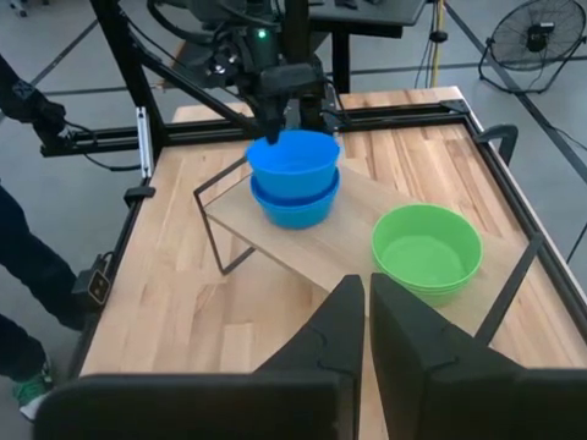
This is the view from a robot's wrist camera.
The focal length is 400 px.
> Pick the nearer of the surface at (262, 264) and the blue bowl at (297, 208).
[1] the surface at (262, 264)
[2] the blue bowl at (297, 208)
2
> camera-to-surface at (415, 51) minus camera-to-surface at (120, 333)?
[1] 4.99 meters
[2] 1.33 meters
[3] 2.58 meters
3
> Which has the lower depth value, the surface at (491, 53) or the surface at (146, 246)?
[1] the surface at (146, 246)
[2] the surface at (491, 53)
1
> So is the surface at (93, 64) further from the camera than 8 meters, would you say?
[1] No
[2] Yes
1
